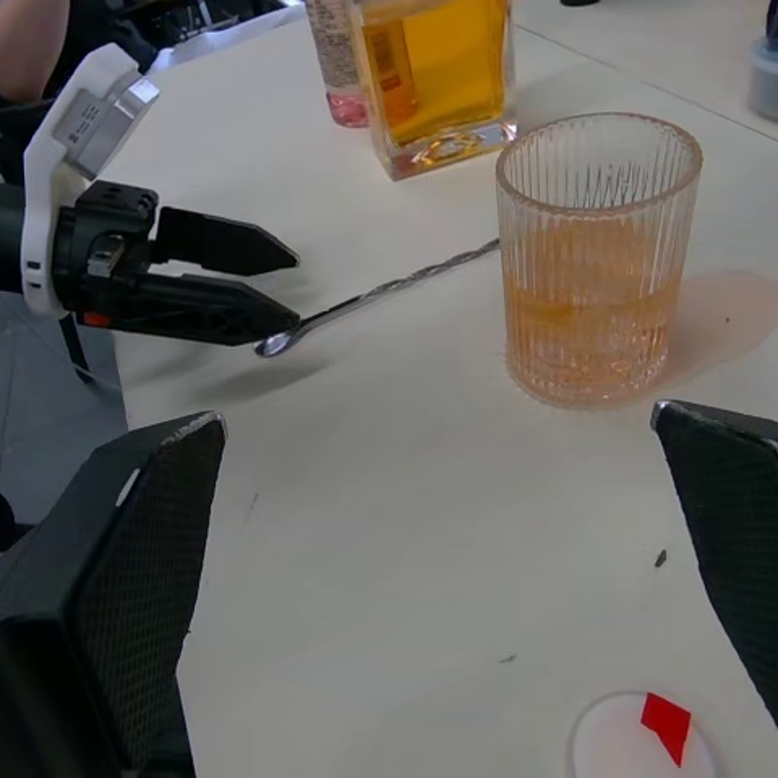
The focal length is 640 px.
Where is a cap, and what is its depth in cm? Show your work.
Pixel: (644, 741)
Edges: (572, 735), (702, 735)
Apparent size = 702 - 572 = 130 px
True size: about 3.4 cm
Distance from the camera = focal length * true size / apparent size = 640 * 3.4 / 130 = 16.7 cm
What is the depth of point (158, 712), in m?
0.071
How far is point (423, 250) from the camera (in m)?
0.356
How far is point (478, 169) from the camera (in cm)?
40.7
